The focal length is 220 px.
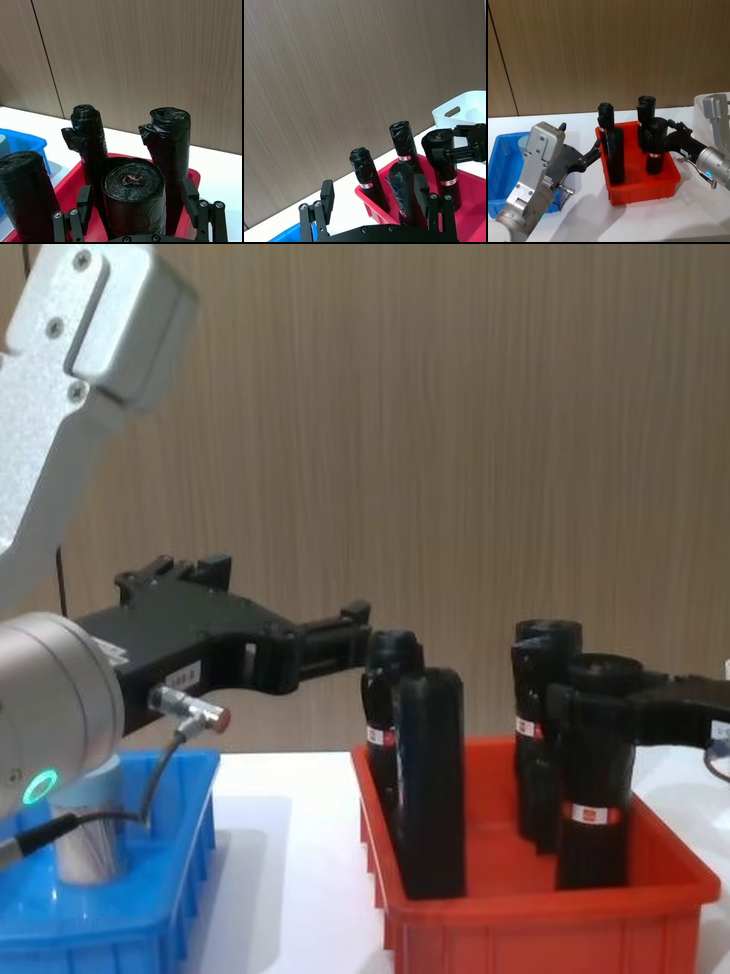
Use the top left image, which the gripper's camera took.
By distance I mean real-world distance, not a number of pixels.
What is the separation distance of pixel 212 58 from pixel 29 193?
33.5cm

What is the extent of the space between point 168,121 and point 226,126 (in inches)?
9.16

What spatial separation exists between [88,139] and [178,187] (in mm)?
127

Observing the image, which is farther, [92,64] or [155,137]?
[92,64]

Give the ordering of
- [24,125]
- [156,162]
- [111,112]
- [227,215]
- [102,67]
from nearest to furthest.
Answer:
[156,162] → [227,215] → [102,67] → [111,112] → [24,125]

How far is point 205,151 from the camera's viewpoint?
446 mm

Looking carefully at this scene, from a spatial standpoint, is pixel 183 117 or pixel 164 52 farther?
pixel 164 52

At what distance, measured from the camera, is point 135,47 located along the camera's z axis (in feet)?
1.424

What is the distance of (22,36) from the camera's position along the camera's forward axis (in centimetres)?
59.6

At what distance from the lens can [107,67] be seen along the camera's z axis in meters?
0.494

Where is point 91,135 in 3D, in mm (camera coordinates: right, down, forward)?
(-38, 19, 288)

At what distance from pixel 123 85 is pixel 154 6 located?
0.174m

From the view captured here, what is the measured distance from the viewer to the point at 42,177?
0.207 m

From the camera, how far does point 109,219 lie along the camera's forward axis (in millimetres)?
167

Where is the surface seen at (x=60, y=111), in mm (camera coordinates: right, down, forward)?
(-179, -29, 661)

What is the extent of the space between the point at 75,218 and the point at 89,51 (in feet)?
1.400

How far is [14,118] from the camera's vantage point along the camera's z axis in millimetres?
722

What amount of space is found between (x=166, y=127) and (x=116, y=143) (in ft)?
0.965

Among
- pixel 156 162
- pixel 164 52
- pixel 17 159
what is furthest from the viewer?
pixel 164 52

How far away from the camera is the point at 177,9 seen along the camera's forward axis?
0.362 m

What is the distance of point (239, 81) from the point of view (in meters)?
0.360

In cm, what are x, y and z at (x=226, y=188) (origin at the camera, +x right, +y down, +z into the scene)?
(17.3, 11.1, 35.3)

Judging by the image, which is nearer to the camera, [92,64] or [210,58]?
[210,58]
